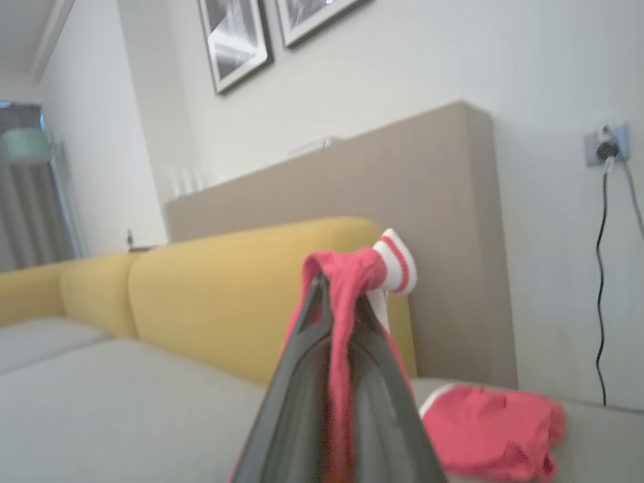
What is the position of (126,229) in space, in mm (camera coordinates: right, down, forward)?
(-1214, -71, 2067)

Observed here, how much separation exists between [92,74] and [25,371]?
5.840 feet

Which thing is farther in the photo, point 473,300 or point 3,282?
point 3,282

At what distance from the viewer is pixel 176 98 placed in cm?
181.4

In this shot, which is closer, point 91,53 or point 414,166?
point 414,166

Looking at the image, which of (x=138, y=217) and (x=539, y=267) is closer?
(x=539, y=267)

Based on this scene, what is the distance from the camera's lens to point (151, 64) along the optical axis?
1.728 metres

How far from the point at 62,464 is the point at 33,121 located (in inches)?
137.30

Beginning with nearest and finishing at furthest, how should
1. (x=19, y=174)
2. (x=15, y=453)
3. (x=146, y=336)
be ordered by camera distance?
(x=15, y=453) → (x=146, y=336) → (x=19, y=174)

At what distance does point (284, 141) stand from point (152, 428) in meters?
1.165

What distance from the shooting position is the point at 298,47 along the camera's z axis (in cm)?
131.0

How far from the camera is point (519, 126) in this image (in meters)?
0.859

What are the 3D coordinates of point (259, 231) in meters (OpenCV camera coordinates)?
(-0.169, -0.025, 0.898)

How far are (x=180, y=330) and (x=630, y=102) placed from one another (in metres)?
1.365

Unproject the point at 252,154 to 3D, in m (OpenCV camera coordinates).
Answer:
(-0.328, -0.411, 1.588)

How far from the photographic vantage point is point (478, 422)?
366mm

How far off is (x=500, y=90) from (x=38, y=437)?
131.8 cm

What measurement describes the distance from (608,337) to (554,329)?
122mm

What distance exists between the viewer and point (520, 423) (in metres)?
0.352

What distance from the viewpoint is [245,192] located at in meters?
1.266

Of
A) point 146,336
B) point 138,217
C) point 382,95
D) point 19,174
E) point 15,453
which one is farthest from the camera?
point 19,174

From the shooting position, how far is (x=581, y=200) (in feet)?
2.575

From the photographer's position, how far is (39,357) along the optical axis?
116.5 cm
